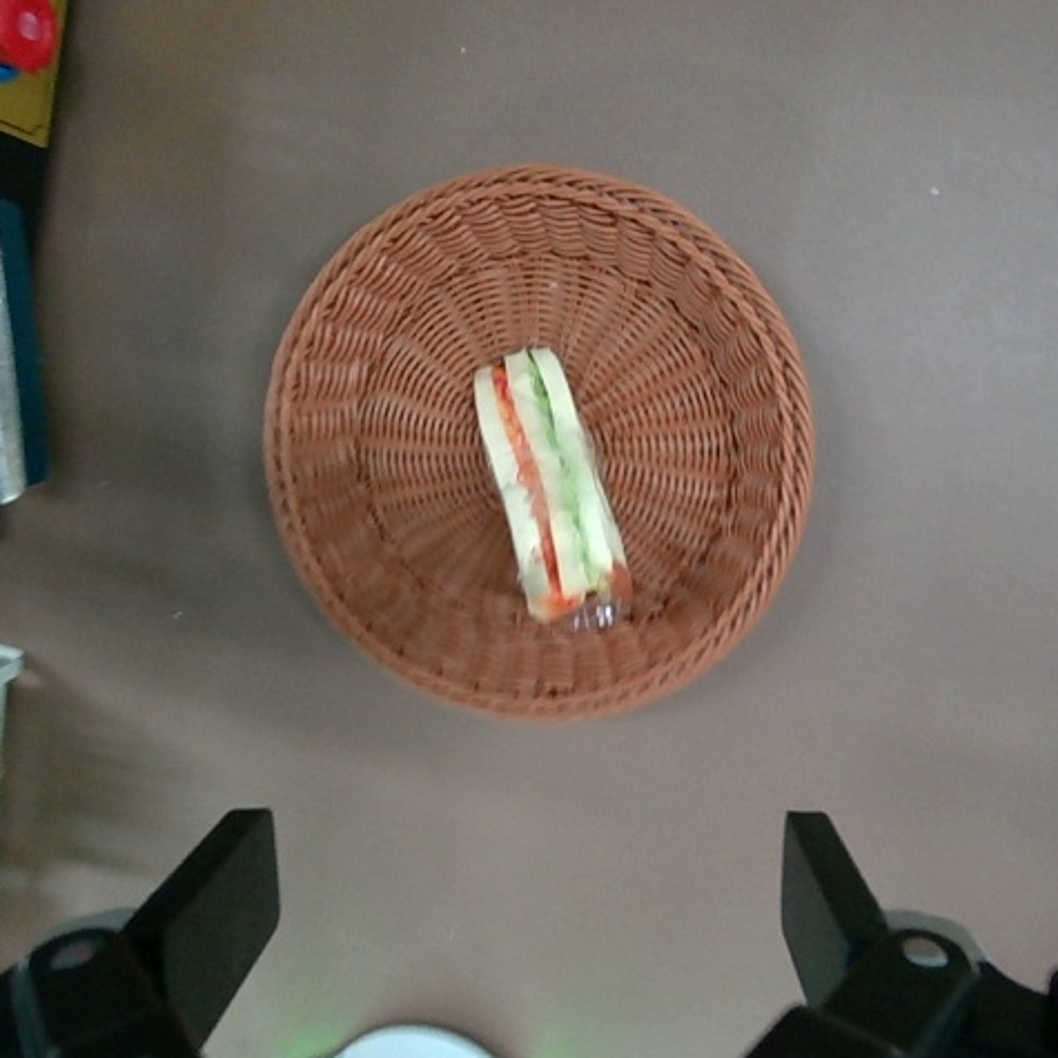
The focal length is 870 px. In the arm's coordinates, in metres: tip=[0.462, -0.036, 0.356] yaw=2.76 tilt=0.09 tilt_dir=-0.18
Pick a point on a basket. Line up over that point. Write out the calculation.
Basket: at (375, 379)
Where the gripper would land: (618, 558)
Gap right in the image ≈ -0.147 m
Gap up in the image ≈ 0.085 m
Image right, in the arm's axes = (cos(yaw), sin(yaw)) = (cos(2.76), sin(2.76)) = (-0.928, 0.372)
Image up, in the arm's axes = (-sin(yaw), cos(yaw)) = (-0.372, -0.928)
Move = gap right × image right + gap up × image up = -0.147 × (-0.928, 0.372) + 0.085 × (-0.372, -0.928) = (0.105, -0.134) m
New position = tip + move = (0.462, -0.036) + (0.105, -0.134) = (0.567, -0.170) m
Distance to move = √(0.105² + (-0.134)²) = 0.170 m
Already lined up (within 0.02 m)? 0.170 ≥ 0.02, so no
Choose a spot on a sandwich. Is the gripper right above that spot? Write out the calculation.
Sandwich: at (549, 495)
Where the gripper would land: (618, 558)
Gap right in the image ≈ -0.033 m
Gap up in the image ≈ 0.030 m
Image right, in the arm's axes = (cos(yaw), sin(yaw)) = (cos(2.76), sin(2.76)) = (-0.928, 0.372)
Image up, in the arm's axes = (-sin(yaw), cos(yaw)) = (-0.372, -0.928)
Move = gap right × image right + gap up × image up = -0.033 × (-0.928, 0.372) + 0.030 × (-0.372, -0.928) = (0.019, -0.040) m
New position = tip + move = (0.462, -0.036) + (0.019, -0.040) = (0.481, -0.076) m
Distance to move = √(0.019² + (-0.040)²) = 0.044 m
Lined up (within 0.02 m)? 0.044 ≥ 0.02, so no
